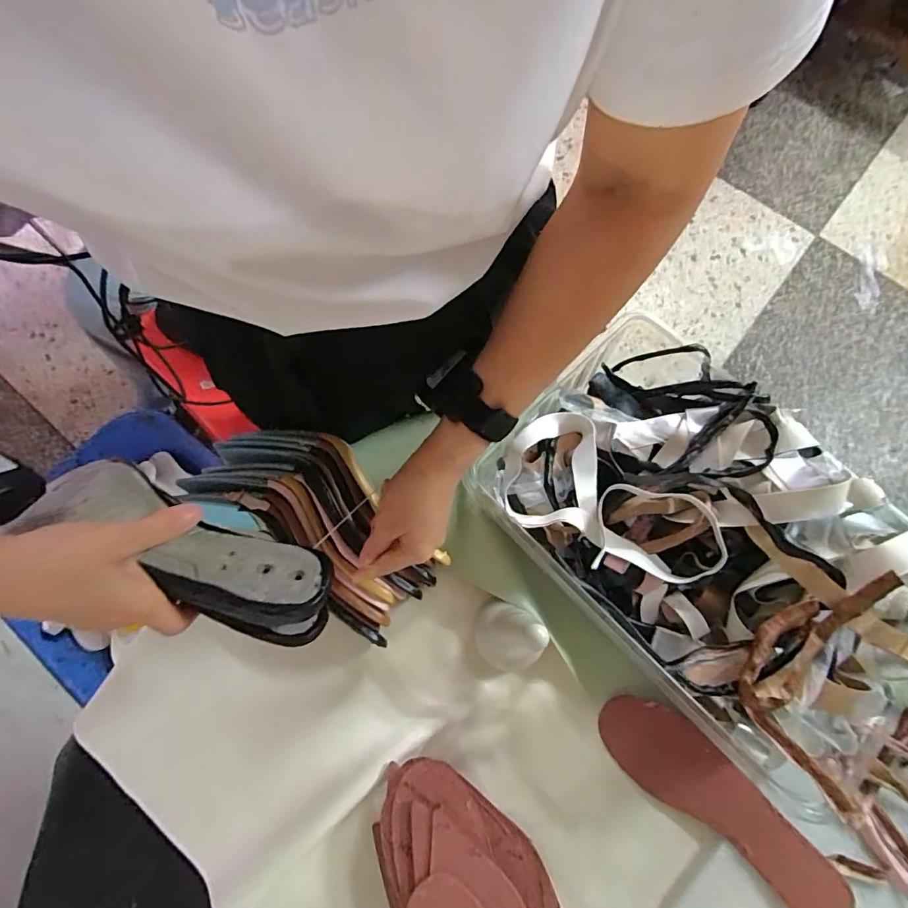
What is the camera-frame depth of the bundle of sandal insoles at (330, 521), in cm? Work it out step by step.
Edges: (227, 439), (421, 598)
True size across the view ≈ 23.5 cm
Size in pixels = sqrt((421 - 227)^2 + (598 - 439)^2) = 251 px
Focal length ≈ 470 px
Depth = focal length * true size / size in pixels = 470 * 23.5 / 251 = 44.0 cm
